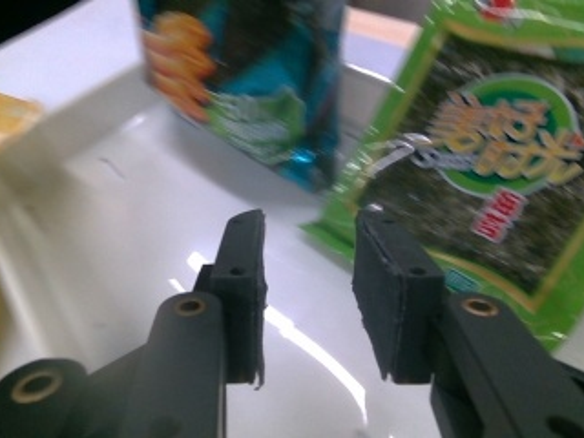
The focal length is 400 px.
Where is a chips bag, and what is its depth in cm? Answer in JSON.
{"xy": [245, 62], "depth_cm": 16.6}
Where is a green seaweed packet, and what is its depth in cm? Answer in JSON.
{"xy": [508, 159], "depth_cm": 15.3}
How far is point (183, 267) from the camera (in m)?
0.20
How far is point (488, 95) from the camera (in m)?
0.16
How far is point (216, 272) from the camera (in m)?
0.07
